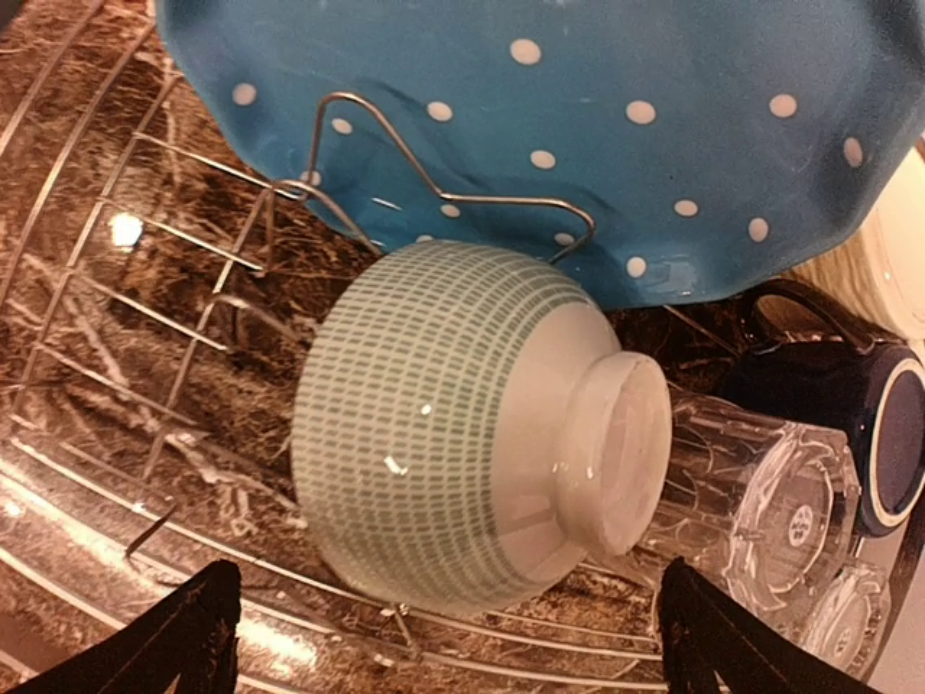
How far away along the pointing direction is the navy mug @ (856, 383) from the gripper fingertips? [metres] Roughly is fine. Answer in JSON.

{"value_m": 0.06}

After a 0.082 m push forward along its pointing axis, is the end effector still shy of the blue plate @ (727, 136)? Answer in JSON.

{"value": false}

In gripper terms, how much left/right and up/down until the tool tip points at the blue plate @ (727, 136)? [metres] Roughly is fine. Answer in JSON. Positive means right and up.

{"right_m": 0.07, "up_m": 0.09}

